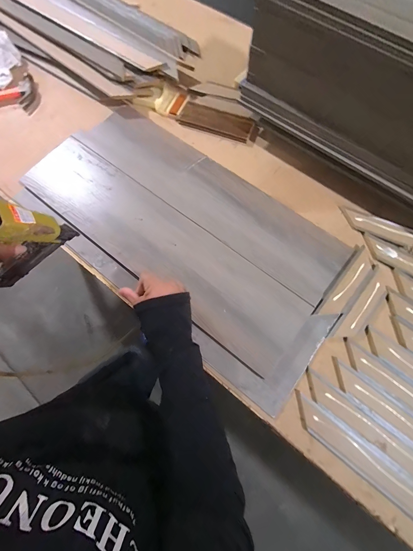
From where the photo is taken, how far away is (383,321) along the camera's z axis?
464mm

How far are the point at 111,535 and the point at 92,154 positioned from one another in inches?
25.85

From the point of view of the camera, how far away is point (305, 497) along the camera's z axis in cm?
122.6

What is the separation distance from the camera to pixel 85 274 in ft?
4.476

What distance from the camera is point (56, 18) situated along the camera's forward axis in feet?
2.253

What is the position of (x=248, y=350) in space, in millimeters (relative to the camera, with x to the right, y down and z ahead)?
(77, 137, 444)

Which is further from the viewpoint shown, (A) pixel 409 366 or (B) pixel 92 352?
(B) pixel 92 352

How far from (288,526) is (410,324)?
136.4cm

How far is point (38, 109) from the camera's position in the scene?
0.646 meters

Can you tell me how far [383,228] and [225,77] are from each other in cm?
61.9

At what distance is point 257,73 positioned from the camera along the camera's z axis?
497mm

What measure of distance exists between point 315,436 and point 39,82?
42.19 inches

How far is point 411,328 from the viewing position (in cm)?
45.2

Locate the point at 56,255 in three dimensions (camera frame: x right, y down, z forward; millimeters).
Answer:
(-849, -113, 1379)

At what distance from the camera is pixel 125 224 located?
0.521 m

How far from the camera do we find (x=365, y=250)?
19.77 inches

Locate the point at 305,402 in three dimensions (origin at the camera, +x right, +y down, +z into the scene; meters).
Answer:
(0.175, 0.224, 0.430)

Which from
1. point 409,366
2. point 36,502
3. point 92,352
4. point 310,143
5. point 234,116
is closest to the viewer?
point 36,502

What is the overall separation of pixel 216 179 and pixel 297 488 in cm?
154.7

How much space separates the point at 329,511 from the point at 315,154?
62.42 inches

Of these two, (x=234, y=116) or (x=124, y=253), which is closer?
(x=124, y=253)

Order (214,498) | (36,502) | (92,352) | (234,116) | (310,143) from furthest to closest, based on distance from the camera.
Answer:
(92,352)
(234,116)
(310,143)
(214,498)
(36,502)

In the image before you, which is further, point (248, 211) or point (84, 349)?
point (84, 349)
